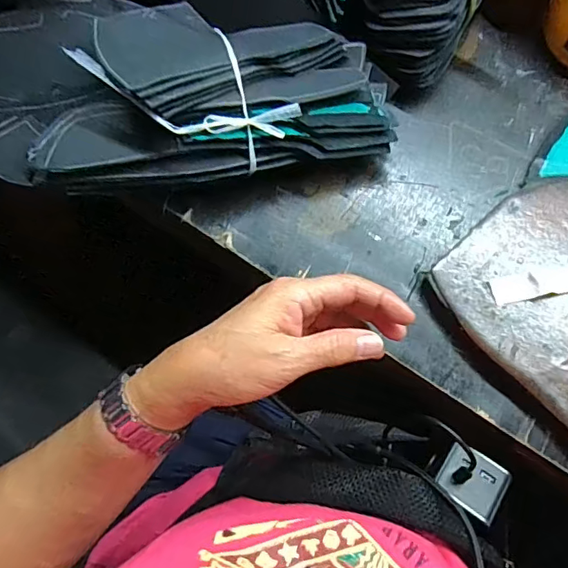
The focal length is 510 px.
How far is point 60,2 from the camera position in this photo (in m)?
0.421

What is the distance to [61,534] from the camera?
324mm

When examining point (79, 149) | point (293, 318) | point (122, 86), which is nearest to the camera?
point (293, 318)

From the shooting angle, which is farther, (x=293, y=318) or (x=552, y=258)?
(x=552, y=258)

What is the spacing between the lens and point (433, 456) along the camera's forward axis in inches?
16.52

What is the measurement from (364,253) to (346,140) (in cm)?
8.9

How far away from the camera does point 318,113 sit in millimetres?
380

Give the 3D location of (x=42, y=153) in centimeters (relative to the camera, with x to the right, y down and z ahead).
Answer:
(-17.3, -9.6, 39.4)

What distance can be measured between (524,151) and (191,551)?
0.384 meters

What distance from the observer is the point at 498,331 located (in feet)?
1.193

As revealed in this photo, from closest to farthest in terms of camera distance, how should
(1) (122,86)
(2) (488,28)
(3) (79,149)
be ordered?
1. (1) (122,86)
2. (3) (79,149)
3. (2) (488,28)

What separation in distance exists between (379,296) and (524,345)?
130 millimetres

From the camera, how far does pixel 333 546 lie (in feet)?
0.987

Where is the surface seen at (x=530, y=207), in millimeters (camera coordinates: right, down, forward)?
(196, -61, 387)

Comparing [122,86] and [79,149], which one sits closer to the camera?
[122,86]

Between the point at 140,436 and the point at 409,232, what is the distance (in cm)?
24.6

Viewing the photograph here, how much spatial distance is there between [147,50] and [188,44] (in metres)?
0.029

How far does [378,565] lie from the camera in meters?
0.302

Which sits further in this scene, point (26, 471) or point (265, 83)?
point (265, 83)

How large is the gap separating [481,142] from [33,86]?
14.34 inches

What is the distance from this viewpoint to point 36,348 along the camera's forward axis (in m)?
0.654

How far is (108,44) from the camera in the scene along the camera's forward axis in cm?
37.9

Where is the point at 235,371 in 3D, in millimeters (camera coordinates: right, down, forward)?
(-25, 47, 286)
